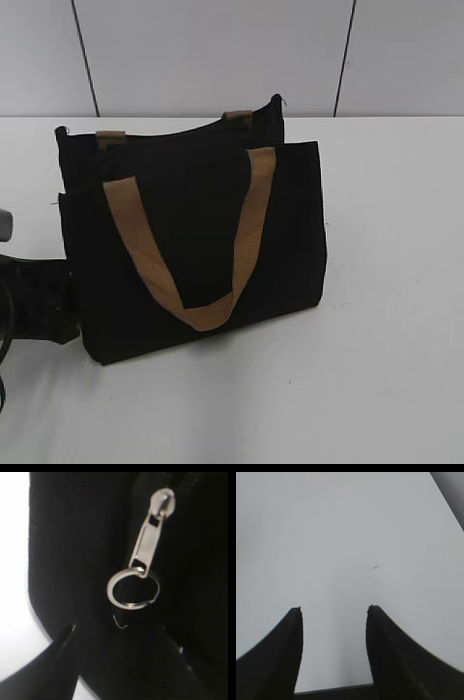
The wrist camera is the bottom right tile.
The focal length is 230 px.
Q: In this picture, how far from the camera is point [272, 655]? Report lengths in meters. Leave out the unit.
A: 0.08
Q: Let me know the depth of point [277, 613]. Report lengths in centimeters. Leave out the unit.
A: 34
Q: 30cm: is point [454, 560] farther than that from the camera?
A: Yes.
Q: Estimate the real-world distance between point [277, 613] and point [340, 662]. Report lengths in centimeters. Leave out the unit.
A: 12
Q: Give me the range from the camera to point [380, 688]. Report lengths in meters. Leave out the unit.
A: 0.10
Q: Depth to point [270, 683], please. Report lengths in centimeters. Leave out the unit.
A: 6
